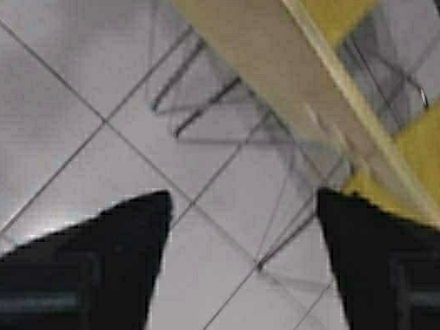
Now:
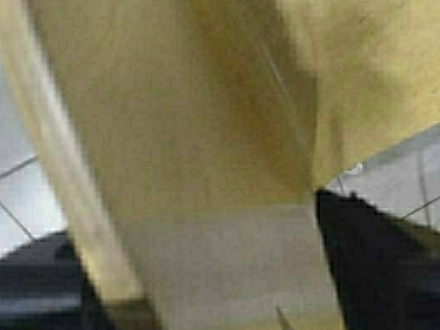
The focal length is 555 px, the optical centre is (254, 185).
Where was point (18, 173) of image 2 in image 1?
[31, 207]
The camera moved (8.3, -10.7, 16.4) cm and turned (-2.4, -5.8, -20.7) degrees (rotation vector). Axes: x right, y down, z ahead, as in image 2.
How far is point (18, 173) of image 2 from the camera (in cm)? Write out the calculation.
In image 1: (31, 207)
Lens distortion: small
Corrected for the turn = (31, 207) rotated by (2.4, 5.8, 20.7) degrees = (103, 116)
Parallax in x = 103 - 18 = 85 px
Pixels from centre = 103 - 254 = -151 px
Depth = (focal length * move right - pixels from centre * move ahead) / parallax = (555 * 8.3 - (-151) * 16.4) / 85 = (4606.5 - (-2476.4)) / 85 = 7082.9 / 85 = 83.3 cm
